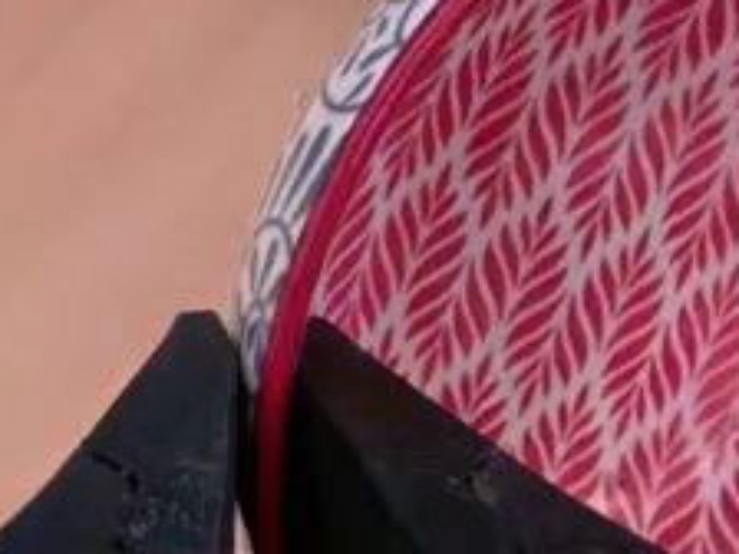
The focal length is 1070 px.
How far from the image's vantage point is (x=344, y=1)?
28.8 centimetres

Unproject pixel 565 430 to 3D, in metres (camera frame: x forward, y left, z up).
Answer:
(0.138, -0.023, -0.018)

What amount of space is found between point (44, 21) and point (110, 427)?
0.247 m

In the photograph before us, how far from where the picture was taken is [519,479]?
0.247 feet

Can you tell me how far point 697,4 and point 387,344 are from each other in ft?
0.169

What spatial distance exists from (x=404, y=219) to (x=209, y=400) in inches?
1.67

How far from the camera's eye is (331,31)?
0.285 meters

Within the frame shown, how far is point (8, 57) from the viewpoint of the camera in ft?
0.967

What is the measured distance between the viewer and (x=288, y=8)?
0.289m

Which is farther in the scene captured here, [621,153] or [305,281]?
[621,153]

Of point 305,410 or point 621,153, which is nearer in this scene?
point 305,410

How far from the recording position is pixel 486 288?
12.9 centimetres

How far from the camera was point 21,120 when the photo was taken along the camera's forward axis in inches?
11.33

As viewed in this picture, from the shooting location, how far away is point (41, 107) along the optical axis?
0.288 meters

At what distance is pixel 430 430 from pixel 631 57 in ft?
0.205

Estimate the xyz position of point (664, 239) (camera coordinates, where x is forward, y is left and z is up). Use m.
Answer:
(0.138, -0.035, 0.005)

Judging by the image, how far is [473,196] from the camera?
0.124 m

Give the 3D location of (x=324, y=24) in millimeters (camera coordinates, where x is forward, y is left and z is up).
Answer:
(286, 12, 68)

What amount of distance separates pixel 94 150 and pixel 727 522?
0.192 meters
